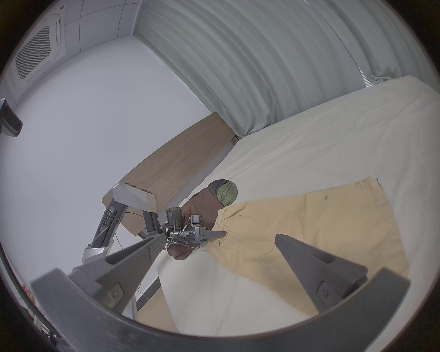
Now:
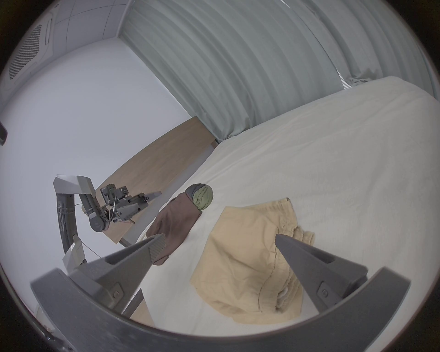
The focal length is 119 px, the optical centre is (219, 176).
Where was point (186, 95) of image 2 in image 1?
[205, 91]
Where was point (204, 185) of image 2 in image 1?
[228, 181]
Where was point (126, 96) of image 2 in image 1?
[145, 93]
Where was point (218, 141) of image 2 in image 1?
[238, 138]
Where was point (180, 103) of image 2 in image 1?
[200, 99]
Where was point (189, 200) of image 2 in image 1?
[213, 196]
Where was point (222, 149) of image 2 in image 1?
[242, 146]
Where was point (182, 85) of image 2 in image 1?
[201, 81]
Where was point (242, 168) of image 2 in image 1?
[267, 165]
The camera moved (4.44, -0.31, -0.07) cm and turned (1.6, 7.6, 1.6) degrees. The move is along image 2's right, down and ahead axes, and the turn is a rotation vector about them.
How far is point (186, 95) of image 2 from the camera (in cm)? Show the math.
Same point in image 1: (205, 91)
Lens distortion: too large to triangulate
Depth ≈ 122.3 cm
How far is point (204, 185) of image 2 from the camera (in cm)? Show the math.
Same point in image 1: (228, 181)
Lens distortion: small
With the camera's turn undone = (228, 181) rotated by (-1.6, -7.6, -1.6) degrees = (212, 184)
Disparity in x = 212 − 204 = 8 px, too small to triangulate
Depth ≈ 66.2 cm
